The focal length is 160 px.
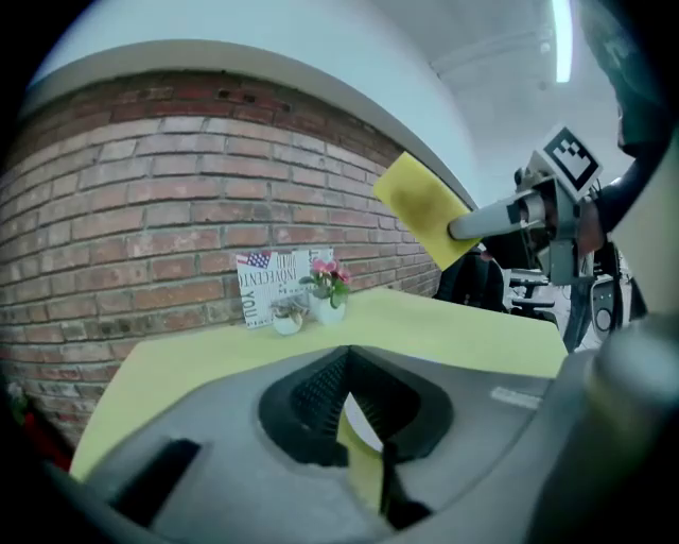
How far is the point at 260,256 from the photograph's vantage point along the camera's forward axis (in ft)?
1.101

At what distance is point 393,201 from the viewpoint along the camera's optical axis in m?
0.199

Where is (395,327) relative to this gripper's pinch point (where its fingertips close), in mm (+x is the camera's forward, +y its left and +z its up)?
(225, -108, -76)

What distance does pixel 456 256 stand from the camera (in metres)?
0.168

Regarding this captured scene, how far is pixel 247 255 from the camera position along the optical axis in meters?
0.318

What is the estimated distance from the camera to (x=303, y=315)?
0.412 m

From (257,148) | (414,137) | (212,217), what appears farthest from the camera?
(414,137)

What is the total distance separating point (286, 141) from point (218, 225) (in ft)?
1.000

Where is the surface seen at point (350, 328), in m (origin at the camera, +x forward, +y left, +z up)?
(0.341, -0.017, -0.131)

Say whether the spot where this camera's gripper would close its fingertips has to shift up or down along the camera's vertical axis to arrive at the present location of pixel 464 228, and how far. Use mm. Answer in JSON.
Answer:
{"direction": "up", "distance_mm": 97}

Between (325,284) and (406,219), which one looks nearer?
(406,219)

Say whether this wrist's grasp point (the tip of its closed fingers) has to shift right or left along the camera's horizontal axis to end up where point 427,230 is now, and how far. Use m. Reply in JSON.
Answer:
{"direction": "right", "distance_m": 0.096}

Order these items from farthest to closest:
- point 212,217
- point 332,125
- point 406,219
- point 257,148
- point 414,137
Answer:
point 414,137, point 332,125, point 257,148, point 212,217, point 406,219

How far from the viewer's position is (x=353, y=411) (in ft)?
0.457

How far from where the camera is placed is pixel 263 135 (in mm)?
335

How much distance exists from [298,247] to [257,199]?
0.553ft

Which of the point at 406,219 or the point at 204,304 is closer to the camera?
the point at 406,219

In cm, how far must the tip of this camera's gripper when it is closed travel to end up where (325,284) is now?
22.5

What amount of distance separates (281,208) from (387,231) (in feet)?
1.502

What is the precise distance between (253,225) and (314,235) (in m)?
0.177

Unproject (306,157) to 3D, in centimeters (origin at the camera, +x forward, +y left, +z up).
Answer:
(42.1, 11.2, 33.9)

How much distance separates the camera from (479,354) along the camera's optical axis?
20.7 cm

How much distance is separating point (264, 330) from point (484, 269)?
2.813ft

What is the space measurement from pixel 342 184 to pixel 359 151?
184 mm

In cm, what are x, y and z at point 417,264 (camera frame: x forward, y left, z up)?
(87.8, -43.0, 3.3)

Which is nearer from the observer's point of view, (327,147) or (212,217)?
(212,217)

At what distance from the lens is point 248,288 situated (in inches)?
12.81
